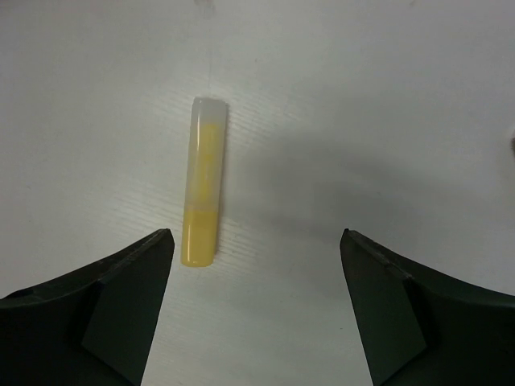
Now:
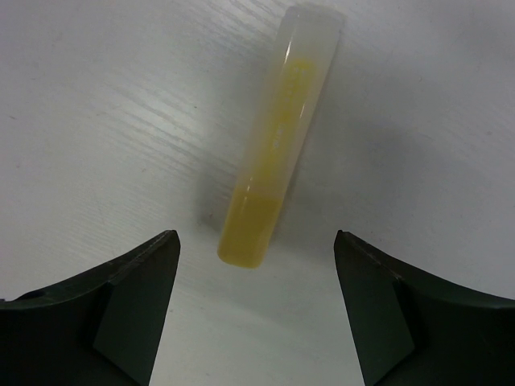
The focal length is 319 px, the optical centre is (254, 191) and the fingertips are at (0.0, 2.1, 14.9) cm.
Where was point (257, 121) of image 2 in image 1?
[190, 164]
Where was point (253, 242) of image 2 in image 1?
[203, 245]
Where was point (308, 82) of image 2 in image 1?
[215, 137]
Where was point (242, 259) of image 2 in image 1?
[197, 259]
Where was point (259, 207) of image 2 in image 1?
[203, 219]
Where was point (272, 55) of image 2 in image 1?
[190, 125]
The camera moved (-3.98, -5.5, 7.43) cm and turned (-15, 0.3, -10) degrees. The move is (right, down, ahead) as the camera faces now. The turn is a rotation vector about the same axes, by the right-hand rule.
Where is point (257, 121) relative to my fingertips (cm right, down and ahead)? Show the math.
Match in image 1: (190, 164)
Lens distortion: small
With the camera's turn undone = (190, 164) rotated by (15, -0.3, 10) degrees = (198, 64)
Disparity in x = 198 - 257 = -59 px
Pixels from centre = 198 - 254 = -56 px
Depth = (focal length · move right - pixels from centre · move ahead) / disparity = (319 · (-3.98) - (-56) · 7.43) / (-59) = (-1269.62 - (-416.08)) / (-59) = -853.54 / (-59) = 14.5 cm
Right of the camera = (x - centre x) · depth / focal length = (257 - 254) · 14.5 / 319 = 0.1 cm
Down from the camera = (y - centre y) · depth / focal length = (121 - 191) · 14.5 / 319 = -3.2 cm
Offset = (right, down, depth) - fingertips = (0.1, -3.2, 14.5) - (0.0, 2.1, 14.9) = (0.1, -5.3, -0.4) cm
Would closing now pinch that exact spot? no
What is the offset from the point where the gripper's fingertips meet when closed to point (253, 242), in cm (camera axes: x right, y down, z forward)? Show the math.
Match in image 1: (203, 245)
Lens distortion: small
With the camera's turn undone = (203, 245) rotated by (15, -0.3, 10) degrees = (200, 152)
Disparity in y = 152 - 242 = -90 px
Pixels from centre = 152 - 191 = -39 px
Depth = (focal length · move down - pixels from centre · move ahead) / disparity = (319 · (-5.5) - (-39) · 7.43) / (-90) = (-1754.5 - (-289.77)) / (-90) = -1464.73 / (-90) = 16.3 cm
Right of the camera = (x - centre x) · depth / focal length = (253 - 254) · 16.3 / 319 = -0.1 cm
Down from the camera = (y - centre y) · depth / focal length = (242 - 191) · 16.3 / 319 = 2.6 cm
Offset = (right, down, depth) - fingertips = (-0.1, 2.6, 16.3) - (0.0, 2.1, 14.9) = (-0.1, 0.5, 1.4) cm
Would closing now pinch that exact spot? maybe
